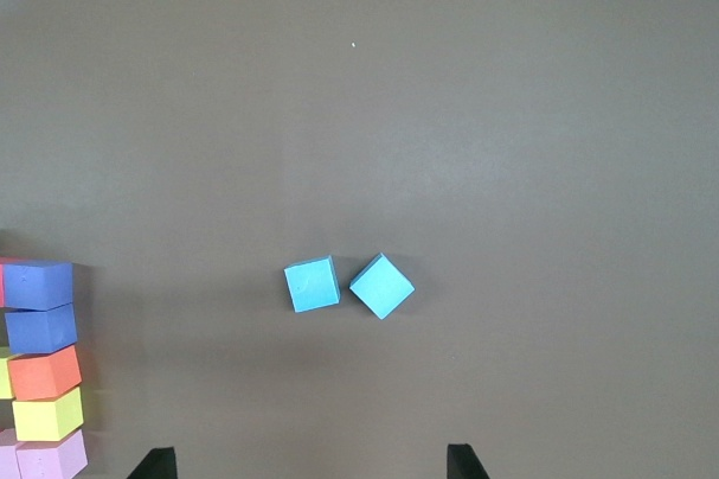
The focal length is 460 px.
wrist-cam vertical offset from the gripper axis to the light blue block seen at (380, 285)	Up by 0.011 meters.
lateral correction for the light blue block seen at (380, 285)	Right.
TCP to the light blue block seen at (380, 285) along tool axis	0.440 meters.
